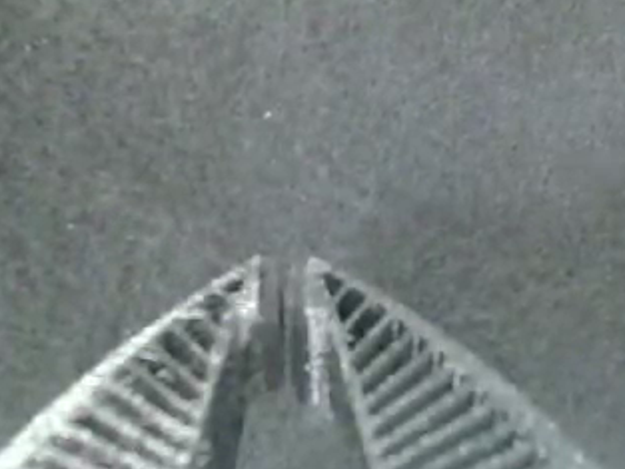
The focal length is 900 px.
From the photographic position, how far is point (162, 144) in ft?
0.517

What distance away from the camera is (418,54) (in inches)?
6.38

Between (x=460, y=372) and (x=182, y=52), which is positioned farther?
(x=182, y=52)

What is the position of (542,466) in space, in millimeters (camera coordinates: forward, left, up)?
(92, -23, -23)

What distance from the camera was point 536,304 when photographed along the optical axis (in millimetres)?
168

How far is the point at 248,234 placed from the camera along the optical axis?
160 mm

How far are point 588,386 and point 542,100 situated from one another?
0.178 feet

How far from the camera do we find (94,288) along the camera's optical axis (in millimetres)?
158

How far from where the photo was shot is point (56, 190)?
156 mm

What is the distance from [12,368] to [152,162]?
0.041m

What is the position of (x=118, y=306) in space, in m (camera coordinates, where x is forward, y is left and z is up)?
(0.159, 0.033, -0.012)

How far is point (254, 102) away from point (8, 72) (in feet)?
0.136

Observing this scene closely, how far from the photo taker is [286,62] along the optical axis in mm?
159

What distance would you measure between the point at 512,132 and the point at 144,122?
6.6 cm

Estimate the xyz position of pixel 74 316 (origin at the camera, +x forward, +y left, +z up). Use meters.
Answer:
(0.158, 0.040, -0.014)

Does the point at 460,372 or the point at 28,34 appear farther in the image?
the point at 28,34

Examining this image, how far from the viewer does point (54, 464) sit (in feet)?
0.309

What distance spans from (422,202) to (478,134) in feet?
0.054

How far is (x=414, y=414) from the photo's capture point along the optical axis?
102 millimetres

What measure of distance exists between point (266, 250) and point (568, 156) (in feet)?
0.193
